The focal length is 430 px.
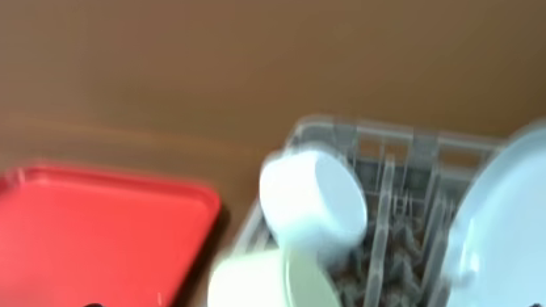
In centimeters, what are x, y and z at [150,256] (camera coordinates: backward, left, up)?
(-46.3, 12.9, -11.0)

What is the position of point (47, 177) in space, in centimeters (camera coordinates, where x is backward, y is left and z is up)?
(-58.7, 29.3, -3.3)

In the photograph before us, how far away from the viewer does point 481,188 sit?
0.389 m

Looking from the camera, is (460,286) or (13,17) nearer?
(460,286)

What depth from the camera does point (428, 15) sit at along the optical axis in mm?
510

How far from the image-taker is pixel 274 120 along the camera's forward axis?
0.635m

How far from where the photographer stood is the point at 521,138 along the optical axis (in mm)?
350

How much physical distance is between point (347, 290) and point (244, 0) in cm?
38.2

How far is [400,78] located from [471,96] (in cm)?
9.6

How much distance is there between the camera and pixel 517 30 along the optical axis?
49.2 cm

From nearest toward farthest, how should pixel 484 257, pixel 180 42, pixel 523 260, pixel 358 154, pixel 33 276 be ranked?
1. pixel 523 260
2. pixel 484 257
3. pixel 33 276
4. pixel 358 154
5. pixel 180 42

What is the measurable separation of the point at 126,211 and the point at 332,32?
340 mm

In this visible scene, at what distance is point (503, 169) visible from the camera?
37.3 centimetres

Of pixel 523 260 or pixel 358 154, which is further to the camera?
pixel 358 154

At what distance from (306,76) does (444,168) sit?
22.3cm

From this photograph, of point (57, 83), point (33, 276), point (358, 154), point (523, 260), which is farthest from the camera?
point (57, 83)

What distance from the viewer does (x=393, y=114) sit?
0.582 meters

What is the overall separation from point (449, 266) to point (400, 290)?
2.13 inches

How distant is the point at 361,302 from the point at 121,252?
25.9 centimetres

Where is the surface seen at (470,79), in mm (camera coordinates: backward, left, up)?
(-532, -256, 96)

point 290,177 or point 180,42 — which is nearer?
point 290,177

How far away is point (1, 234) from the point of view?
19.75 inches

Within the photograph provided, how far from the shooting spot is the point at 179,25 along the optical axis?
60.2cm
